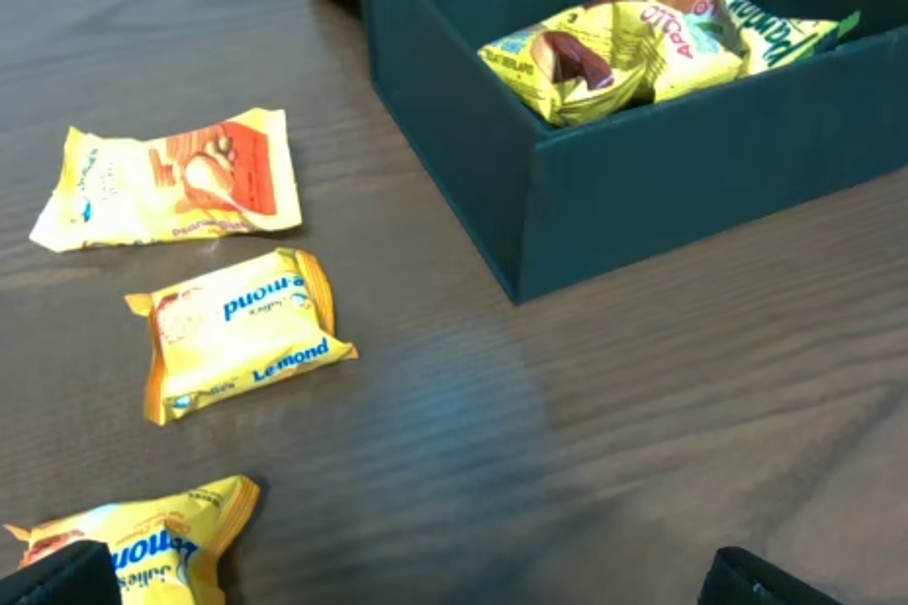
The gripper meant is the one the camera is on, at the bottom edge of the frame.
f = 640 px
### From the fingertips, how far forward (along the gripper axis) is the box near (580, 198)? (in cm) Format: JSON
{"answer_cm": 15.5}

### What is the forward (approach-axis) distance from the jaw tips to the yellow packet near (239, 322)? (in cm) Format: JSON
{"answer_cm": 14.9}

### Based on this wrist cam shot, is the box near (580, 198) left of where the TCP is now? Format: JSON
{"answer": false}

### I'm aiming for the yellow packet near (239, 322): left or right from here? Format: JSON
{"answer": "left"}

